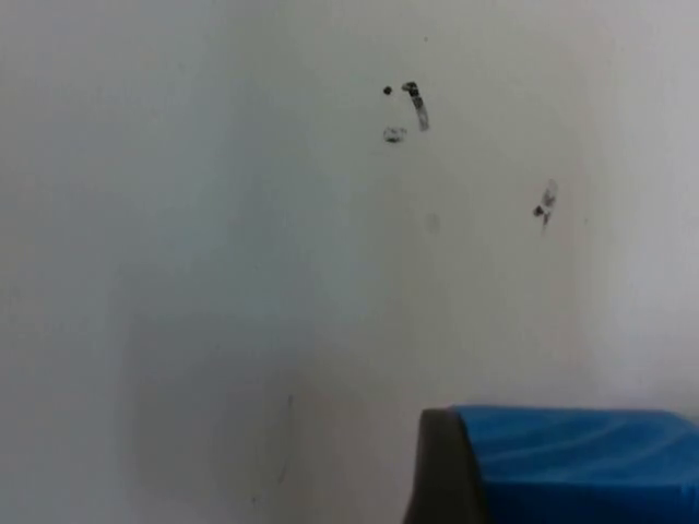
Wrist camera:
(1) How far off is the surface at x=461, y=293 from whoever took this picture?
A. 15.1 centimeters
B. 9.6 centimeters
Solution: A.
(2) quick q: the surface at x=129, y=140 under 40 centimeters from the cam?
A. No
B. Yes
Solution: B.
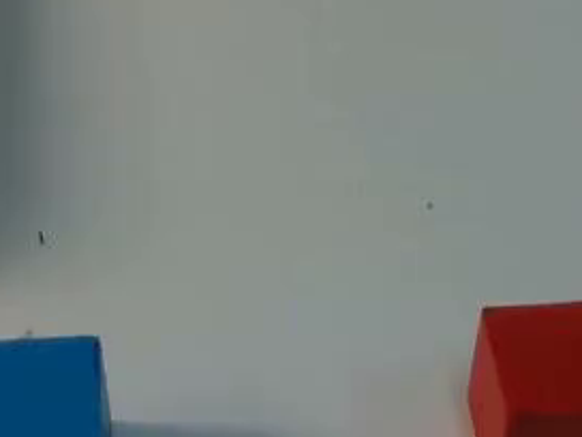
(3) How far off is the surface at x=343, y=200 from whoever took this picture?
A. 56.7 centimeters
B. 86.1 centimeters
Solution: A.
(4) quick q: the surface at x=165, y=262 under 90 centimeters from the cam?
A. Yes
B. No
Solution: A.
